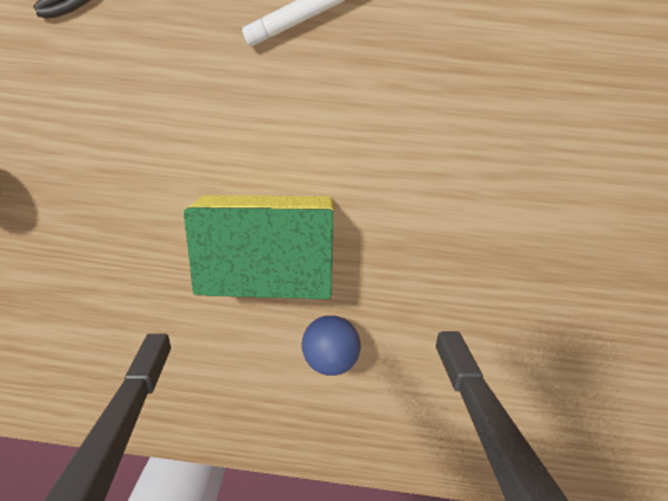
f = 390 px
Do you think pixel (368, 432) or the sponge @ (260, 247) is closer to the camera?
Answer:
Between pixel (368, 432) and the sponge @ (260, 247), the one closer to the camera is the sponge @ (260, 247).
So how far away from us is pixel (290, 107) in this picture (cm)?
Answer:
The camera is separated from pixel (290, 107) by 24.5 centimeters.
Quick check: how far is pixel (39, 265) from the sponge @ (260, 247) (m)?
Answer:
The distance of pixel (39, 265) from the sponge @ (260, 247) is about 0.187 meters.
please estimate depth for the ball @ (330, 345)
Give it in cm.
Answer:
The estimated depth of the ball @ (330, 345) from the camera is 26.1 centimeters.
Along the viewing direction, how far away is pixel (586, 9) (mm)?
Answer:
Measured from the camera, pixel (586, 9) is 231 millimeters away.
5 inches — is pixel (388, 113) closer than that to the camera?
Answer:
No
